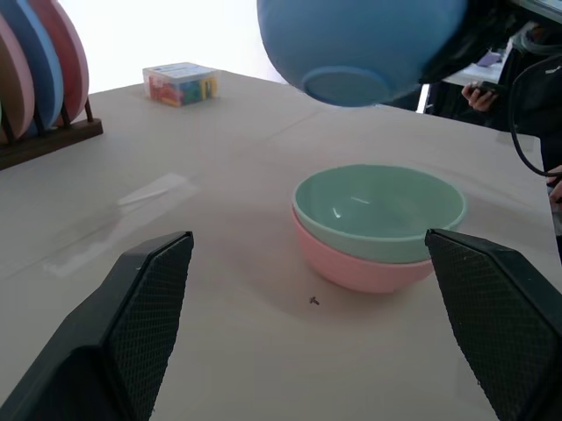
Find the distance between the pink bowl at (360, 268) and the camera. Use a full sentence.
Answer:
Seen from the camera, the pink bowl at (360, 268) lies at a depth of 23.6 cm.
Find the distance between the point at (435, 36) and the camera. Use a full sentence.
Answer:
Seen from the camera, the point at (435, 36) lies at a depth of 19.9 cm.
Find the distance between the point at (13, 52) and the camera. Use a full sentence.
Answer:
Seen from the camera, the point at (13, 52) lies at a depth of 38.8 cm.
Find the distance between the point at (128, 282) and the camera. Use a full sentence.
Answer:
Seen from the camera, the point at (128, 282) lies at a depth of 6.8 cm.
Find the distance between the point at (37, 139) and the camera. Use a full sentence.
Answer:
Seen from the camera, the point at (37, 139) lies at a depth of 48.6 cm.
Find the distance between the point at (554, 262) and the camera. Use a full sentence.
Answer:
Seen from the camera, the point at (554, 262) lies at a depth of 32.4 cm.
